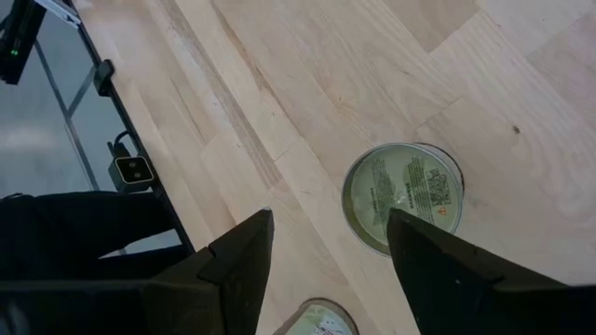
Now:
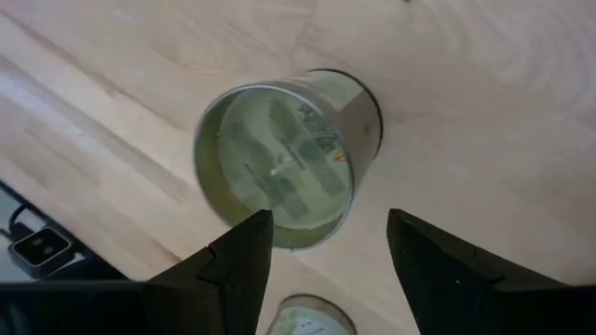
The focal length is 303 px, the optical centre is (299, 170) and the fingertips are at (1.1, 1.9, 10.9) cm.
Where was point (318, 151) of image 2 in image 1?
[428, 201]
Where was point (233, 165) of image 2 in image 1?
[361, 184]
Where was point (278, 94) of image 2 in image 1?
[423, 156]
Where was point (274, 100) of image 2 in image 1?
[415, 158]
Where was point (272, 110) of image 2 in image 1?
[410, 163]
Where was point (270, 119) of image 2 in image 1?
[406, 168]
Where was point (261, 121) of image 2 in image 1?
[397, 166]
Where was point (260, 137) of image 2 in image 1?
[391, 175]
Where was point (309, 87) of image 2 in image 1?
[445, 161]
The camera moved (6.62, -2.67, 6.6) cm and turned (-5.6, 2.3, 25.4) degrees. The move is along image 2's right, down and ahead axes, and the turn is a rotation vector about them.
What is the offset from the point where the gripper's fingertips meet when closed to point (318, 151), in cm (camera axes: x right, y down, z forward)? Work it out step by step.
Match in image 1: (428, 201)
Lens distortion: small
With the camera's turn undone = (428, 201) rotated by (5.6, -2.3, -25.4) degrees = (409, 117)
Parallax in x = 409 - 318 = 91 px
Pixels from centre = 409 - 299 = 110 px
Depth = (focal length * move right - pixels from centre * move ahead) / parallax = (303 * 6.62 - 110 * 6.6) / 91 = (2005.86 - 726) / 91 = 1279.86 / 91 = 14.1 cm
Right of the camera = (x - centre x) * depth / focal length = (318 - 299) * 14.1 / 303 = 0.9 cm
Down from the camera = (y - centre y) * depth / focal length = (151 - 170) * 14.1 / 303 = -0.9 cm
Offset = (right, down, depth) - fingertips = (0.9, -0.9, 14.1) - (1.1, 1.9, 10.9) = (-0.2, -2.8, 3.2) cm
Would the fingertips close on that exact spot? no
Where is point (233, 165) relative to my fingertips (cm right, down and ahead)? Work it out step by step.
Match in image 1: (361, 184)
Lens distortion: small
With the camera's turn undone = (361, 184) rotated by (5.6, -2.3, -25.4) degrees = (343, 130)
Parallax in x = 343 - 233 = 110 px
Pixels from centre = 343 - 299 = 44 px
Depth = (focal length * move right - pixels from centre * move ahead) / parallax = (303 * 6.62 - 44 * 6.6) / 110 = (2005.86 - 290.4) / 110 = 1715.46 / 110 = 15.6 cm
Right of the camera = (x - centre x) * depth / focal length = (233 - 299) * 15.6 / 303 = -3.4 cm
Down from the camera = (y - centre y) * depth / focal length = (165 - 170) * 15.6 / 303 = -0.3 cm
Offset = (right, down, depth) - fingertips = (-3.4, -0.3, 15.6) - (1.1, 1.9, 10.9) = (-4.5, -2.2, 4.7) cm
Would the fingertips close on that exact spot? no
